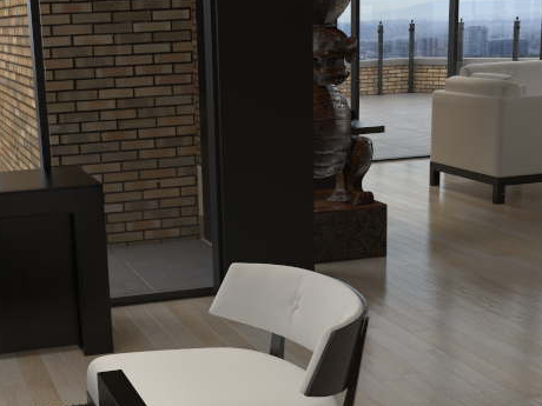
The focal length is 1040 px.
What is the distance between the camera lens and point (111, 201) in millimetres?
5139

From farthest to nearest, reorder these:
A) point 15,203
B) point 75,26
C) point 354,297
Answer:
point 75,26, point 15,203, point 354,297

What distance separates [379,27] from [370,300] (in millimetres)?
5095

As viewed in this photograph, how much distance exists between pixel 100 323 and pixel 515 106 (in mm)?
4157

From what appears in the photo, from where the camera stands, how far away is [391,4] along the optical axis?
984cm

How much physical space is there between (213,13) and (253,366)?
2.63 metres

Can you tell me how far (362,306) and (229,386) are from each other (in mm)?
406

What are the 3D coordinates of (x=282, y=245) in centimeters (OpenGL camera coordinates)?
(6, -22, -539)

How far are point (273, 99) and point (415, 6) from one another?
5.01 m

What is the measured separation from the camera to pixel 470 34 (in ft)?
33.3

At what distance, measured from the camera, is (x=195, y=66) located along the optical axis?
17.0ft

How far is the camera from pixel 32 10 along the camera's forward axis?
4820 millimetres

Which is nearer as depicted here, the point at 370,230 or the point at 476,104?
the point at 370,230

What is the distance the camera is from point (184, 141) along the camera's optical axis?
17.1 feet

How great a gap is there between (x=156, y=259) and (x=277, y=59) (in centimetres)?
115

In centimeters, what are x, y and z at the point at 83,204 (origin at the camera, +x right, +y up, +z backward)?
(-78, 0, -429)

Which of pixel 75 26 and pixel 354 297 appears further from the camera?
pixel 75 26

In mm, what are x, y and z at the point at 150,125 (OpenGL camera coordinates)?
(-594, 378, -5151)

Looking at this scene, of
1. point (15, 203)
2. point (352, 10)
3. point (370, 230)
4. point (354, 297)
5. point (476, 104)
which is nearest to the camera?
point (354, 297)

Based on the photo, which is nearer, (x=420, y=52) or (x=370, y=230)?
(x=370, y=230)

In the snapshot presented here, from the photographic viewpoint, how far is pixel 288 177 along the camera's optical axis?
533cm

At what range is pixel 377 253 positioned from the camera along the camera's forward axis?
6110 mm

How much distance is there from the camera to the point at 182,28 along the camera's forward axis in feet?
16.8
